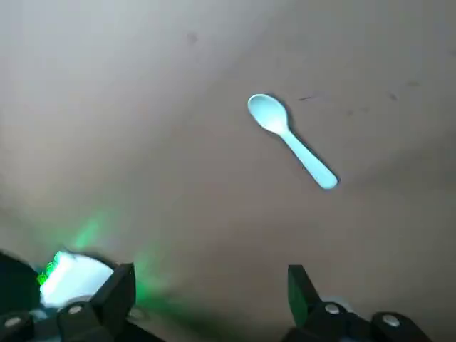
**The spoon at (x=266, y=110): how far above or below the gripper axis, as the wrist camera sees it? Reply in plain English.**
Moving 106mm up aligns it.

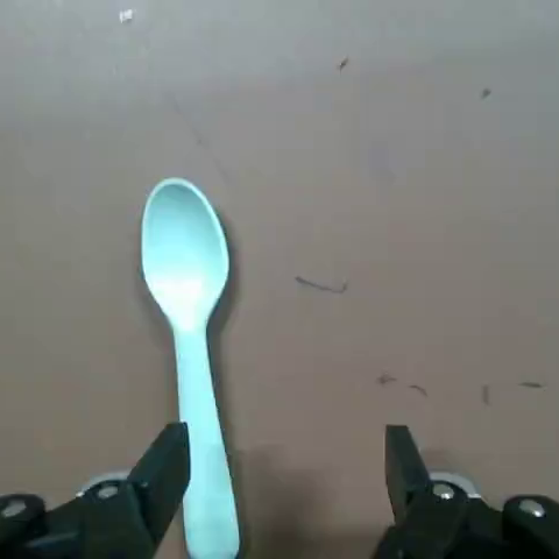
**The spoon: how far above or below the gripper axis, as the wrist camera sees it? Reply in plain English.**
Moving 64mm up aligns it.

